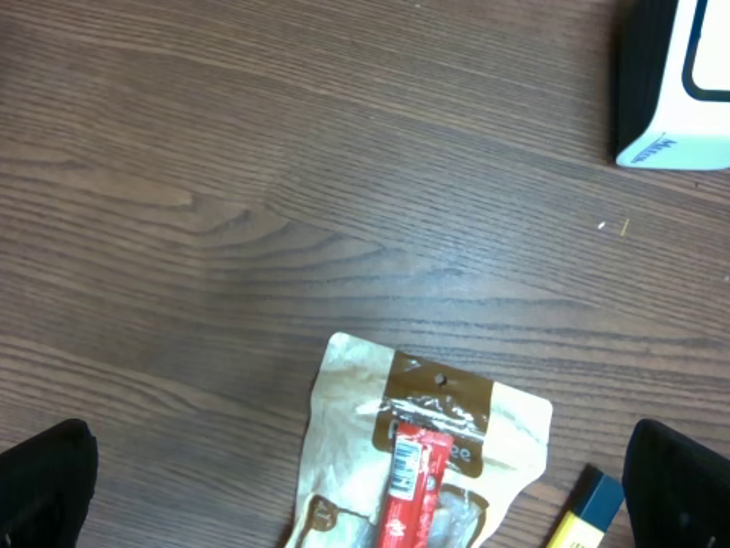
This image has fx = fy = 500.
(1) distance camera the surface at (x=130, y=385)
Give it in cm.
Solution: 31.9 centimetres.
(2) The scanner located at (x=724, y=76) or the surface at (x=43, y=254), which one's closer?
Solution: The scanner located at (x=724, y=76).
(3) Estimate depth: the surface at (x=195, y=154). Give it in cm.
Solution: 32.7 centimetres.
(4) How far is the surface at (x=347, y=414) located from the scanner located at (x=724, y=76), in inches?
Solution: 11.5 inches.
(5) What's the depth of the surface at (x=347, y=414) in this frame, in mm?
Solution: 308 millimetres.
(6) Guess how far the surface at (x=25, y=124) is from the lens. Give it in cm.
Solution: 32.2 centimetres.
